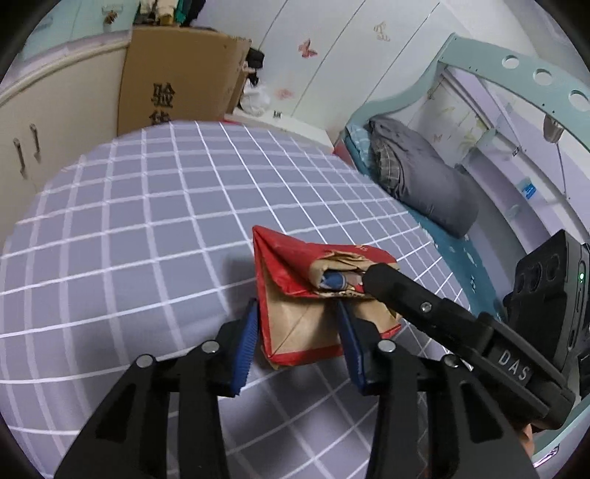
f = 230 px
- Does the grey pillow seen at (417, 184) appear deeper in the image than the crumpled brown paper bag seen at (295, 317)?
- yep
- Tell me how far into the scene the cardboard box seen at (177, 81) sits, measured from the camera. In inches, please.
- It's roughly 22.6in from the lens.
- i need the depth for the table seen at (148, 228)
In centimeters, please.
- About 14.4cm.
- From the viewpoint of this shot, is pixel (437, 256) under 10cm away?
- nope
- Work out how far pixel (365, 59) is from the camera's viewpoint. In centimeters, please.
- It's roughly 105.7cm from the lens.
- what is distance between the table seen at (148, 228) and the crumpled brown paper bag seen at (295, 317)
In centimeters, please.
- Somewhere around 12.7cm.
